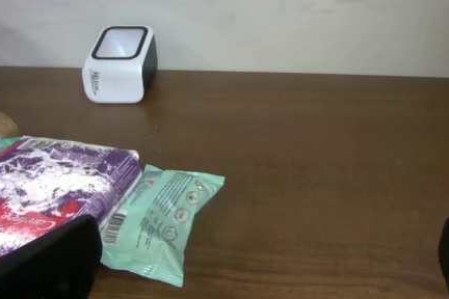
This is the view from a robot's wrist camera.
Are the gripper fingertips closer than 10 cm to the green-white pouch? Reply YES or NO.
NO
